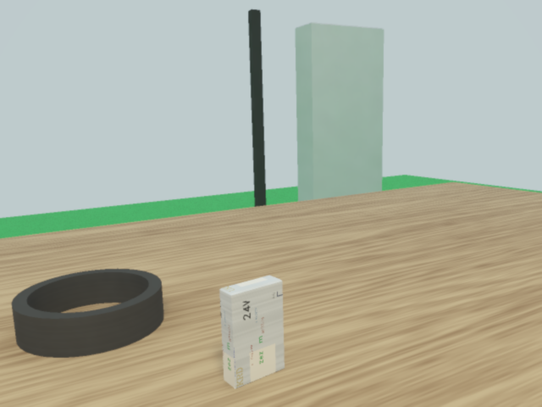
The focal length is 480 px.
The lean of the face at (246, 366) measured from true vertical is 0°.
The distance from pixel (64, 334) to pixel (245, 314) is 114 mm.
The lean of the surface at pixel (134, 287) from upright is 0°.
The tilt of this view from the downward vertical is 80°.
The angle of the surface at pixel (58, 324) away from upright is 0°.
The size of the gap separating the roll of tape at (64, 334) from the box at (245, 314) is 76 mm.
